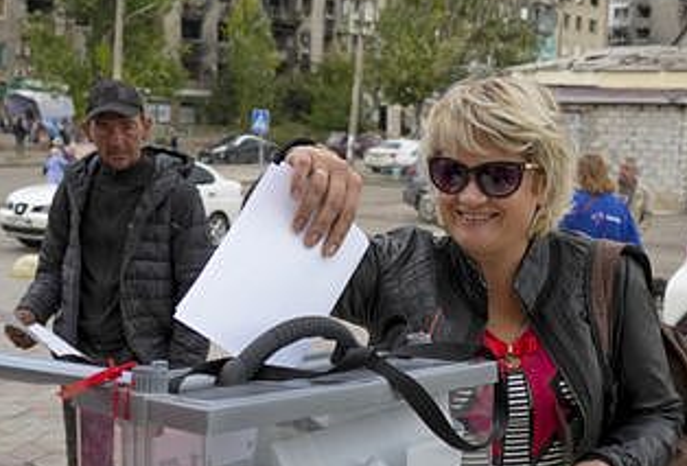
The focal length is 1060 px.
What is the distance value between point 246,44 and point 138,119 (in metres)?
53.8

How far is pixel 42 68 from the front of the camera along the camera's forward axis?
3608cm

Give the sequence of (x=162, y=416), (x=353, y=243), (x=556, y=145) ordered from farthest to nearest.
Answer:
(x=556, y=145), (x=353, y=243), (x=162, y=416)

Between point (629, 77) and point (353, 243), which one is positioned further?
point (629, 77)

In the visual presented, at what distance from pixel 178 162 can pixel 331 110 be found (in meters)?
55.6

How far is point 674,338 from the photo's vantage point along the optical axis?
2.23m

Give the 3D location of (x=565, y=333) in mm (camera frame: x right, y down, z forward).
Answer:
(417, 190, 2008)

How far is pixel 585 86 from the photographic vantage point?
1177 inches

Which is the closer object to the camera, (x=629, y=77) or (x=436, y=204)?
(x=436, y=204)

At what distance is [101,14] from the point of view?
3610cm

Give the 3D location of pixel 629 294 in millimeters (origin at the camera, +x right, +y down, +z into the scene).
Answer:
(548, 119, 2061)

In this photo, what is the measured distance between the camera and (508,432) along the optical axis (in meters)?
2.01

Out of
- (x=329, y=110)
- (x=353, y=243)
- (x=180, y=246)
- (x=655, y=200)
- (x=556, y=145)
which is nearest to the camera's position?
(x=353, y=243)

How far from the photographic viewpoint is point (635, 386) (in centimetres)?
205

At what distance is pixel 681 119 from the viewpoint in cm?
2749

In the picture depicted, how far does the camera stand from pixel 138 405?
1.08 m

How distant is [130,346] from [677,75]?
1073 inches

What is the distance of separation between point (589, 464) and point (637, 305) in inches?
14.4

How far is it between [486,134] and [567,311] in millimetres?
377

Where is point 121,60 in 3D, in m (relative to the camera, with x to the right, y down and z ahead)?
(-7.37, -5.71, 35.52)

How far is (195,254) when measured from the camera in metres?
4.39

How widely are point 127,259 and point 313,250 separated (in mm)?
2941

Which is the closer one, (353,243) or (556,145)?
(353,243)
